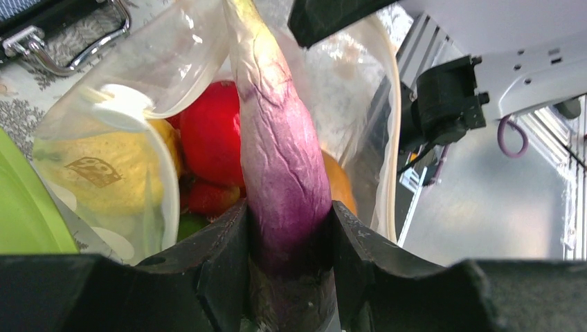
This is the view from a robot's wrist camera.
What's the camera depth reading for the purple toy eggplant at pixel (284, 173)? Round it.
11 centimeters
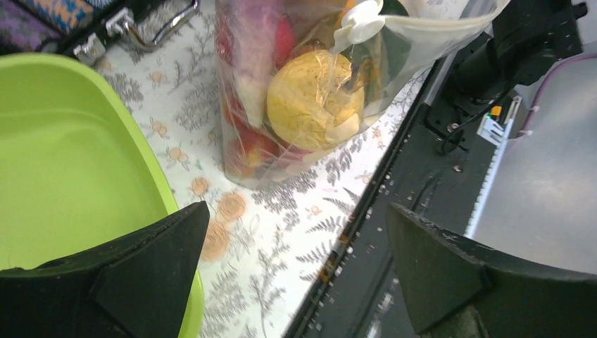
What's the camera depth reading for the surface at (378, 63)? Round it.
16 centimeters
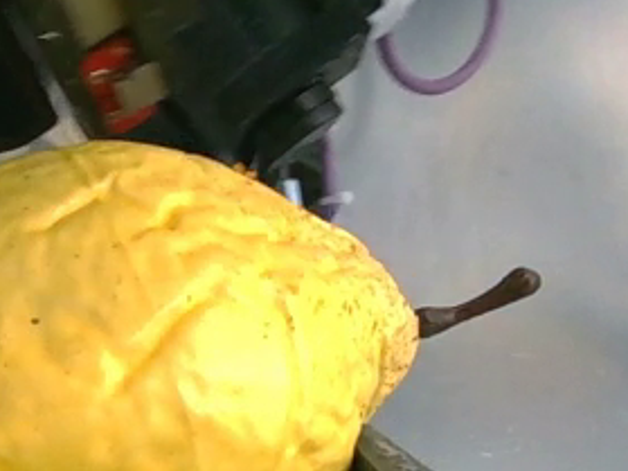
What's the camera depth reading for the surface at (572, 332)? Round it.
57 centimeters
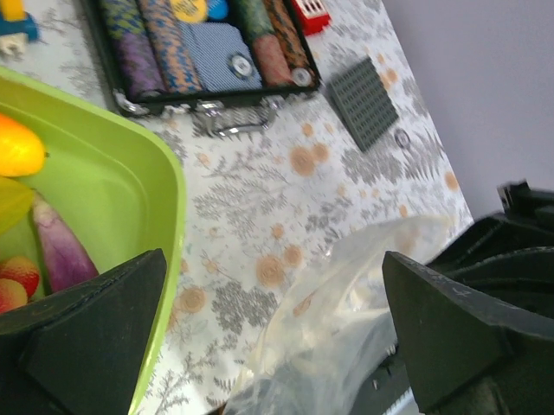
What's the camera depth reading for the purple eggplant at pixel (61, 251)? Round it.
32 centimeters
